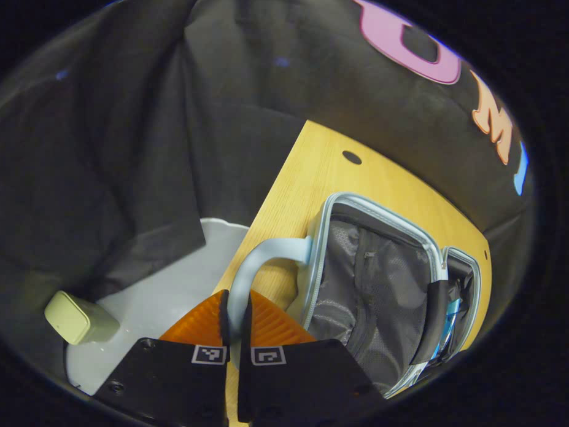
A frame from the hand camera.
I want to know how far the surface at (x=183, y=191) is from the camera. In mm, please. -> about 648 mm
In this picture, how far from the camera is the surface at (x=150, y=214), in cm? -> about 57.8 cm
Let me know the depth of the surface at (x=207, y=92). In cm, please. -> about 43.8 cm
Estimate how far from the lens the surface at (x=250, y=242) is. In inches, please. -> about 9.5 in
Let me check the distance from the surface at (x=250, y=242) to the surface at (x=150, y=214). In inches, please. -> about 21.5 in
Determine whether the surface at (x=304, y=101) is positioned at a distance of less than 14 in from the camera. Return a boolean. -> false
